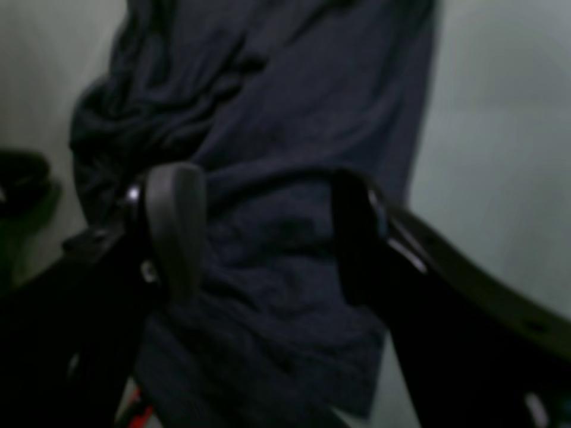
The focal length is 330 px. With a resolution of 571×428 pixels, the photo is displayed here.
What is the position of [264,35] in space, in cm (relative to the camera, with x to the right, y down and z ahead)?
(-1.9, -16.4, 29.9)

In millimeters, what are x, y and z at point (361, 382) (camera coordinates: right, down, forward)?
(51, 114, 223)

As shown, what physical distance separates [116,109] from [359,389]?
0.303m

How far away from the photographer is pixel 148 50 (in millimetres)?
303

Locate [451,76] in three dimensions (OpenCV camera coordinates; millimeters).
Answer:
(133, -111, 270)

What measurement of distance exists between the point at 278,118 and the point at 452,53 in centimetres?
15.2

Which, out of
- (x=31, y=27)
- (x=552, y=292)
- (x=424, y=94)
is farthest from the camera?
(x=31, y=27)

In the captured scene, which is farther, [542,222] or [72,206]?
[72,206]

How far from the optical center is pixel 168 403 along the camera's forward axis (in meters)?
0.239

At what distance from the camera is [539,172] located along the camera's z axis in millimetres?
241

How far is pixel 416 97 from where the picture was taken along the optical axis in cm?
26.8

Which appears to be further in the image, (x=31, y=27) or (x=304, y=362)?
(x=31, y=27)

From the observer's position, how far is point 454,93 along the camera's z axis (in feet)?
0.871

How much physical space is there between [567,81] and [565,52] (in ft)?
0.090

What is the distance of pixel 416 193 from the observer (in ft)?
0.822

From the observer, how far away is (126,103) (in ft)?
0.955

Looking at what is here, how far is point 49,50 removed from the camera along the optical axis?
1.095ft

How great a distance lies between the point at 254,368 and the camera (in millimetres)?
235

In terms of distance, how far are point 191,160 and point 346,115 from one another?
0.442ft

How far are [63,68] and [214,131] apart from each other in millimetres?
192

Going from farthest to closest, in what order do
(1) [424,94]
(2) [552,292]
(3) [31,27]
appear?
1. (3) [31,27]
2. (1) [424,94]
3. (2) [552,292]
